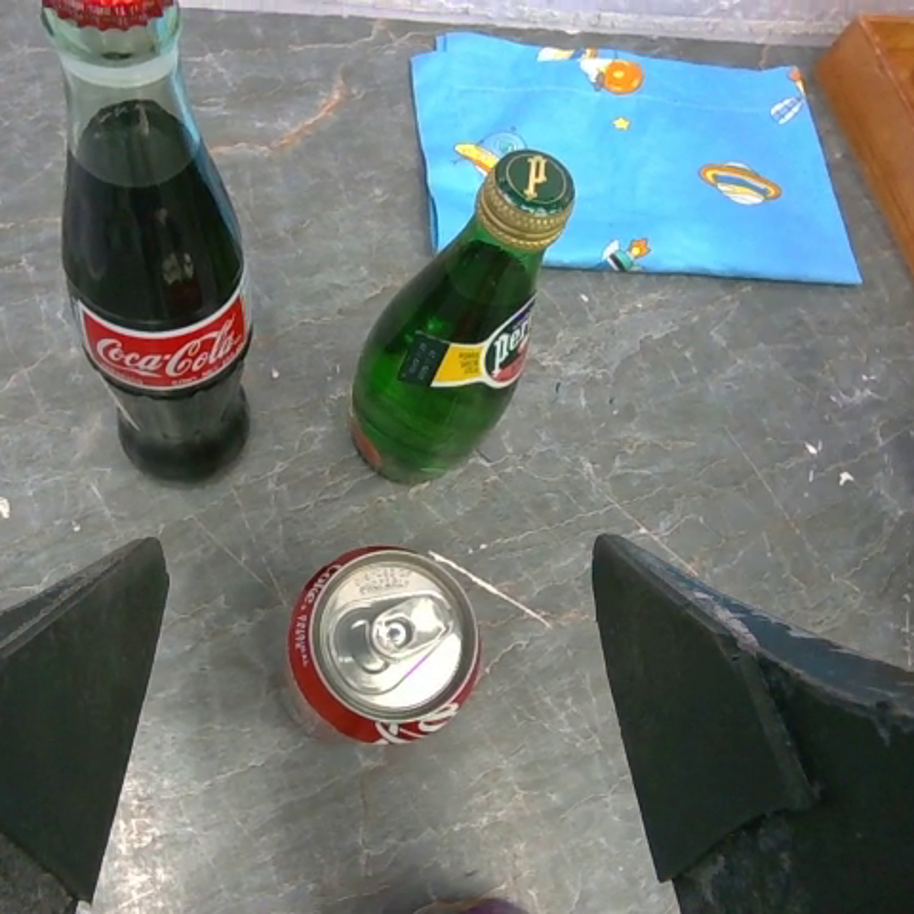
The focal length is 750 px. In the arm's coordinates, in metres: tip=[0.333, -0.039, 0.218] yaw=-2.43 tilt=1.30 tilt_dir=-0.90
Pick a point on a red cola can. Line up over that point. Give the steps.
Red cola can: pixel (381, 642)
Going straight down, the gripper lands at: (330, 635)
Error right in the image ~ 0.016 m
Error up in the image ~ -0.002 m
Image right, in the arm's axes = (cos(yaw), sin(yaw)) = (cos(-2.43), sin(-2.43)) = (-0.757, -0.653)
Image up, in the arm's axes = (-sin(yaw), cos(yaw)) = (0.653, -0.757)
Move = error right * image right + error up * image up = 0.016 * (-0.757, -0.653) + (-0.002) * (0.653, -0.757) = (-0.013, -0.009) m
New position = tip + move = (0.333, -0.039) + (-0.013, -0.009) = (0.320, -0.048) m
Distance to move = sqrt((-0.013)**2 + (-0.009)**2) = 0.016 m
Lined up before the move (within 0.02 m)? 0.016 < 0.02, so yes
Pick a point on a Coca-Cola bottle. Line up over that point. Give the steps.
Coca-Cola bottle: pixel (153, 258)
Going straight down, the gripper lands at: (330, 635)
Error right in the image ~ -0.057 m
Error up in the image ~ 0.089 m
Image right, in the arm's axes = (cos(yaw), sin(yaw)) = (cos(-2.43), sin(-2.43)) = (-0.757, -0.653)
Image up, in the arm's axes = (-sin(yaw), cos(yaw)) = (0.653, -0.757)
Move = error right * image right + error up * image up = -0.057 * (-0.757, -0.653) + 0.089 * (0.653, -0.757) = (0.101, -0.030) m
New position = tip + move = (0.333, -0.039) + (0.101, -0.030) = (0.434, -0.069) m
Distance to move = sqrt(0.101**2 + (-0.030)**2) = 0.105 m
Lined up before the move (within 0.02 m)? 0.105 >= 0.02, so no
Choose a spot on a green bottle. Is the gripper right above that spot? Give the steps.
Green bottle: pixel (444, 353)
Going straight down, the gripper lands at: (330, 635)
Error right in the image ~ 0.039 m
Error up in the image ~ 0.101 m
Image right, in the arm's axes = (cos(yaw), sin(yaw)) = (cos(-2.43), sin(-2.43)) = (-0.757, -0.653)
Image up, in the arm's axes = (-sin(yaw), cos(yaw)) = (0.653, -0.757)
Move = error right * image right + error up * image up = 0.039 * (-0.757, -0.653) + 0.101 * (0.653, -0.757) = (0.036, -0.102) m
New position = tip + move = (0.333, -0.039) + (0.036, -0.102) = (0.369, -0.141) m
Distance to move = sqrt(0.036**2 + (-0.102)**2) = 0.108 m
Lined up (within 0.02 m)? 0.108 >= 0.02, so no
